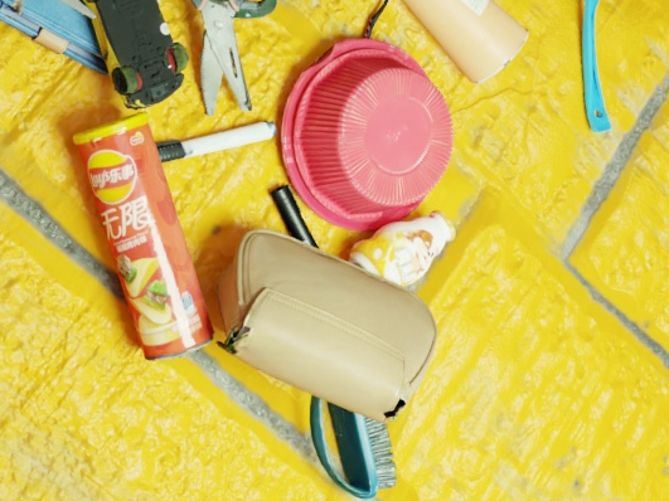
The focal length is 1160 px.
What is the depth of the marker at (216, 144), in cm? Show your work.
Opposite edges: (158, 153), (276, 129)
True size across the line of sight: about 11.4 cm
Size in the image = sqrt((276 - 158)^2 + (153 - 129)^2) = 120 px
Depth = focal length * true size / size in the image = 1160 * 11.4 / 120 = 110.2 cm
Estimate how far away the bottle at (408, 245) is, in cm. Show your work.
Opposite edges: (437, 211), (387, 281)
True size across the line of sight: about 8.5 cm
Size in the image = sqrt((437 - 387)^2 + (281 - 211)^2) = 86 px
Depth = focal length * true size / size in the image = 1160 * 8.5 / 86 = 114.7 cm
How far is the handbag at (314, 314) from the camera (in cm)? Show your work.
Opposite edges: (222, 277), (425, 371)
True size across the line of sight: about 20.5 cm
Size in the image = sqrt((425 - 222)^2 + (371 - 277)^2) = 224 px
Depth = focal length * true size / size in the image = 1160 * 20.5 / 224 = 106.2 cm
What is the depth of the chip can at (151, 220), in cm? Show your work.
Opposite edges: (107, 124), (180, 354)
True size across the line of sight: about 21.8 cm
Size in the image = sqrt((180 - 107)^2 + (354 - 124)^2) = 241 px
Depth = focal length * true size / size in the image = 1160 * 21.8 / 241 = 104.9 cm
